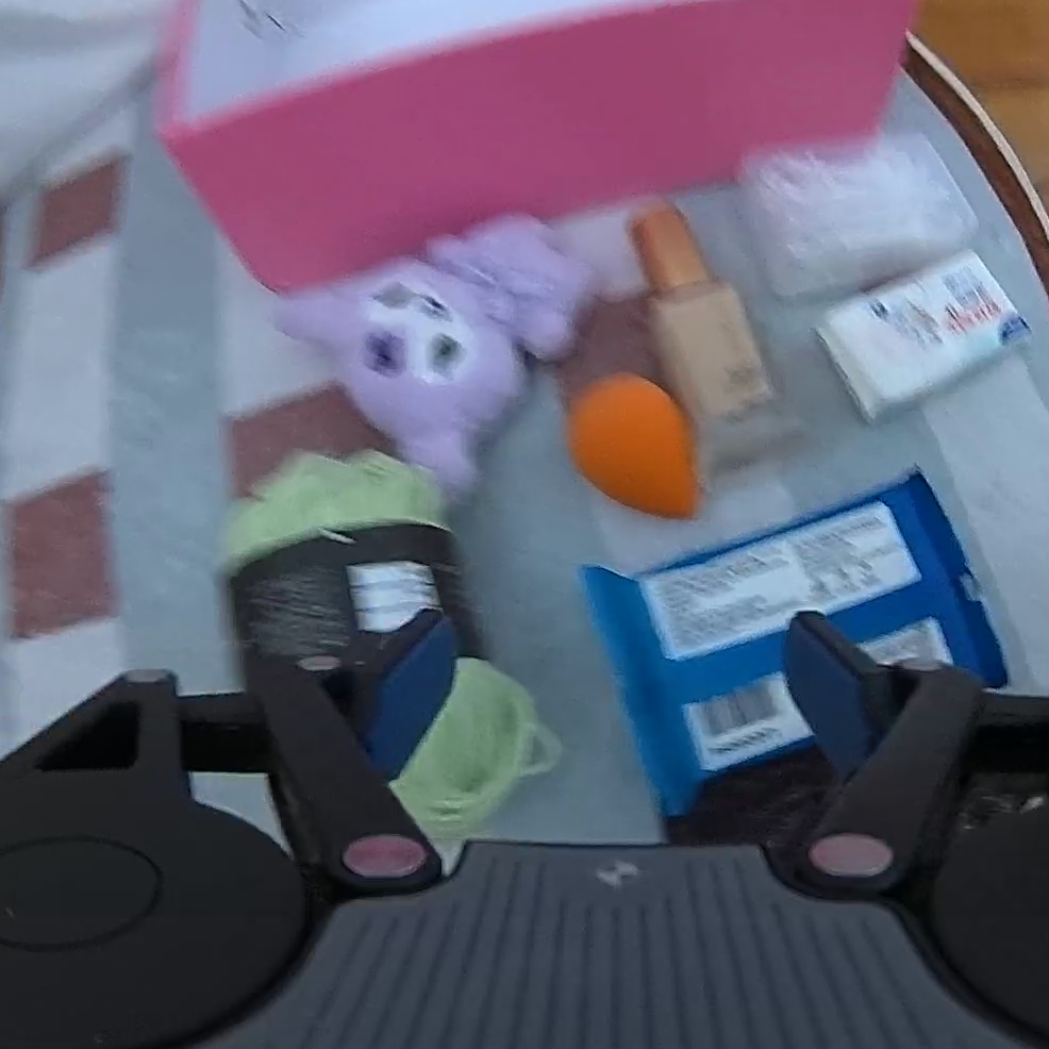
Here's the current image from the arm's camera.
1. How wide is the orange sponge where the fingers would close on it? Give it in centimeters. Round it. Number only.
4
2. Looking at this photo, what's the depth of the pink box? Give it in centimeters. Round it. Number only.
25
3. In this picture, how far from the camera is the purple plush at [423, 343]? Give it in centimeters. Round it. Number only.
27
